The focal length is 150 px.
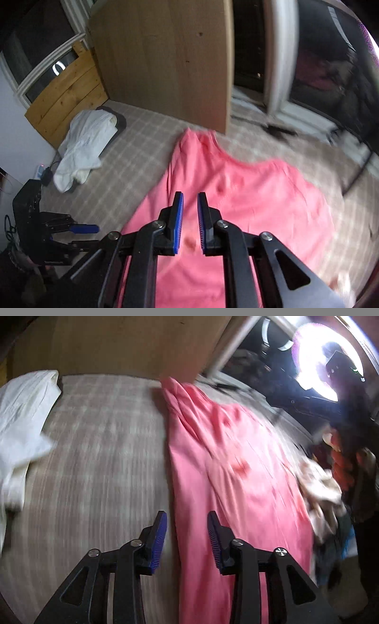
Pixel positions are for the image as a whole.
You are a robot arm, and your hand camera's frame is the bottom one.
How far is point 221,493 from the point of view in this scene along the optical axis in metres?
0.195

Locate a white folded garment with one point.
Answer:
(21, 427)

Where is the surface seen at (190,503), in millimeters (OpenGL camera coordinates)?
(4, -33, -175)

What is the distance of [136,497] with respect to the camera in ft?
0.516

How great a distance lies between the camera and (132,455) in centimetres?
17.5

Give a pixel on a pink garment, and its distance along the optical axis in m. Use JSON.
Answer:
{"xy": [228, 463], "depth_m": 0.224}

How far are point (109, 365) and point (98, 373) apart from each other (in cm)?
2.9

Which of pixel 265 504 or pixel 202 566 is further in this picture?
pixel 265 504

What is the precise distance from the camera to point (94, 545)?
4.58 inches

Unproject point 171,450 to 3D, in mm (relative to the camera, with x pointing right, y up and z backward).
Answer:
(-21, 35, -197)

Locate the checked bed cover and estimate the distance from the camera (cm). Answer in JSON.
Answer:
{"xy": [102, 448], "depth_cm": 16.1}

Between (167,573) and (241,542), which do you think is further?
(167,573)

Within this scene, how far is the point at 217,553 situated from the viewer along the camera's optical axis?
0.253ft

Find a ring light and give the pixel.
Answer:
(315, 361)

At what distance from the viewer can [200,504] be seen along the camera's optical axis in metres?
0.178

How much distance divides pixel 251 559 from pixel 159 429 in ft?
0.655

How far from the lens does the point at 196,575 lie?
13.6 centimetres

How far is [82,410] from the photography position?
168mm

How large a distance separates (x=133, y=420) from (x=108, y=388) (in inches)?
3.94

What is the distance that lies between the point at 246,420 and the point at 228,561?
34.3 centimetres

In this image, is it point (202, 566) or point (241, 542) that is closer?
point (241, 542)
